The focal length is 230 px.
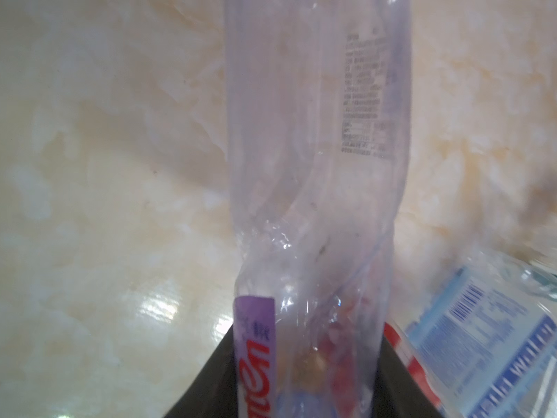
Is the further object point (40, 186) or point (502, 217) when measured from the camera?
point (502, 217)

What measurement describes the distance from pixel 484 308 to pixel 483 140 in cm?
11.3

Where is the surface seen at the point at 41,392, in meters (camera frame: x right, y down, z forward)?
(-0.132, 0.096, 0.150)

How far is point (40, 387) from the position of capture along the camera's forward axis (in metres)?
0.149

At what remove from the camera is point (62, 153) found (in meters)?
0.126

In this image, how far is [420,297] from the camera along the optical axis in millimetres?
178

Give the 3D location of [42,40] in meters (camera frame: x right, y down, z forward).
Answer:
(-0.107, -0.072, 0.115)

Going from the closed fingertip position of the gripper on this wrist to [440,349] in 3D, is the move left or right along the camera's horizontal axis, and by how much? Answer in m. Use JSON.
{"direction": "right", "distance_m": 0.102}

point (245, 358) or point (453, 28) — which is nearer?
point (245, 358)

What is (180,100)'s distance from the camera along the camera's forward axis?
0.419ft

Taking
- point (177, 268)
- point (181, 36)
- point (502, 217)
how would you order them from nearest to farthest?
point (181, 36) < point (177, 268) < point (502, 217)

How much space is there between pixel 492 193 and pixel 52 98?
0.288 metres

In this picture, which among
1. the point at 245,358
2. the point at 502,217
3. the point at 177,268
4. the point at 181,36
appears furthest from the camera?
the point at 502,217

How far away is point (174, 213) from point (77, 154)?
0.170ft

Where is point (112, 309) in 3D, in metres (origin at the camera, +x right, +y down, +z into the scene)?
(-0.094, 0.053, 0.146)

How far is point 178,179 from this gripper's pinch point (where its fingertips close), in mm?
98

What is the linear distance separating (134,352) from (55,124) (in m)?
0.125

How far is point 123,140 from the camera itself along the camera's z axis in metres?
0.128

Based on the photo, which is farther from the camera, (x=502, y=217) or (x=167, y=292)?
(x=502, y=217)

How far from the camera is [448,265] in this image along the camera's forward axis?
0.177m

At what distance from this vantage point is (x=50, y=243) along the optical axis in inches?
5.27

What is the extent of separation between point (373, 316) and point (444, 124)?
135 mm

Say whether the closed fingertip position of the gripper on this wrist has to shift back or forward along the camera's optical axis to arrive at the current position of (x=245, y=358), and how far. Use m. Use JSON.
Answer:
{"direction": "back", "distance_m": 0.027}

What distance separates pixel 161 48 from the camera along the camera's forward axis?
0.122 metres

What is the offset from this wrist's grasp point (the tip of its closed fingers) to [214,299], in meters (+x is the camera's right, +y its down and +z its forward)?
(-0.048, 0.006, 0.059)

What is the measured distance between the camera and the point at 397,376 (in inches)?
2.48

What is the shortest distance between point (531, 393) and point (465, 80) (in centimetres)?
20.3
